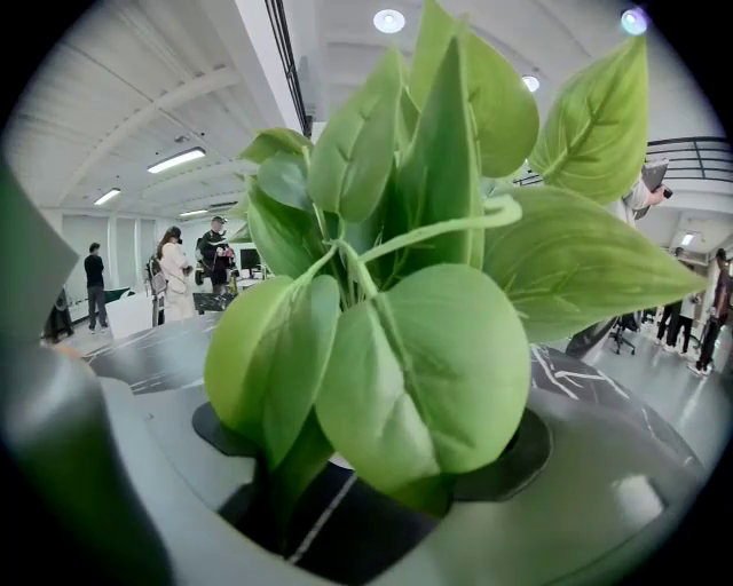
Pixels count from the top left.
[request] What distance is the spot at pixel (211, 306) from the camera at? Use centimeters. Return JSON.
[reply] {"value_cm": 109.3}
[request] distance from the spot at pixel (238, 195) to the spot at pixel (225, 299)? Use centimeters. Return JSON.
[reply] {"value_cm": 414.0}
[request] Give me the depth of the spot at pixel (225, 299). Use centimeters. Return JSON.
[reply] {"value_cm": 111.3}
[request] what depth is the spot at pixel (238, 195) at
Use centimeters. Return JSON.
[reply] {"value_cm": 354.3}
